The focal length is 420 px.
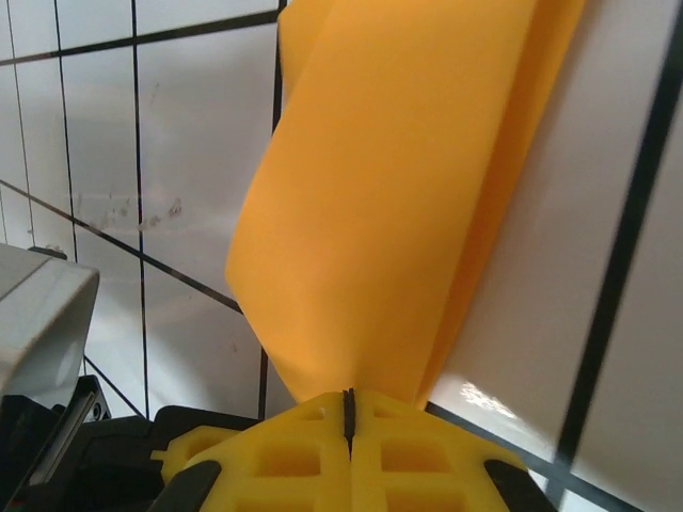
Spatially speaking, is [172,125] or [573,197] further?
[172,125]

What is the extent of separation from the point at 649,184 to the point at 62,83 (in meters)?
0.302

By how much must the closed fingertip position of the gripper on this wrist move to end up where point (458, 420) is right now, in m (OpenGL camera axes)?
(0.028, -0.006, -0.013)

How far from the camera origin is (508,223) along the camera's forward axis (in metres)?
0.091

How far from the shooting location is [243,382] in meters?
0.169

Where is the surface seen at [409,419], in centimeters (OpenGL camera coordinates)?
(1.2, -2.9, -7.6)

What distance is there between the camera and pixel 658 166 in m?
0.072

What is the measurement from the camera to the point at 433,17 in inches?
3.48

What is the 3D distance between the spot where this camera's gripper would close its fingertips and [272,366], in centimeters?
6.7

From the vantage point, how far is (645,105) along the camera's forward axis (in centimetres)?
7.2

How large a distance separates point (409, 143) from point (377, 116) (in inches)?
0.42

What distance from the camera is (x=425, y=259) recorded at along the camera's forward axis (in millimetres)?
98

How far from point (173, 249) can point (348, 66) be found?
0.126 meters

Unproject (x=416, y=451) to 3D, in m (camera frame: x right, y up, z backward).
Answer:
(0.013, -0.033, -0.071)

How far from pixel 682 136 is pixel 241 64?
0.406 ft

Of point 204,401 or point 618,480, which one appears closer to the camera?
point 618,480

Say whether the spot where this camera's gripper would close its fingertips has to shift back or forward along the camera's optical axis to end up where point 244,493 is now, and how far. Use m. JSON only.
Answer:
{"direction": "back", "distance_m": 0.035}

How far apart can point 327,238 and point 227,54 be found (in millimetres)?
81

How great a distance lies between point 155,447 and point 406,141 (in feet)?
0.357

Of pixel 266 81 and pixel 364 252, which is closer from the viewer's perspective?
pixel 364 252

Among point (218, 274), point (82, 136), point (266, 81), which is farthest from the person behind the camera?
point (82, 136)

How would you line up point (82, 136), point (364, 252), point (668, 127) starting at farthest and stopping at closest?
1. point (82, 136)
2. point (364, 252)
3. point (668, 127)

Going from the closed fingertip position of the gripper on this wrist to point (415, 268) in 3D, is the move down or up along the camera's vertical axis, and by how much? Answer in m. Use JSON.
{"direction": "up", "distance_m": 0.033}

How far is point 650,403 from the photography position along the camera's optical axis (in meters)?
0.078

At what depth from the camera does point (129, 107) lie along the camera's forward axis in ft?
0.655

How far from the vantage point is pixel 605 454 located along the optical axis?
0.085 m

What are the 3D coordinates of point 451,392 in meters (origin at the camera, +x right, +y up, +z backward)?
(0.028, -0.033, -0.106)
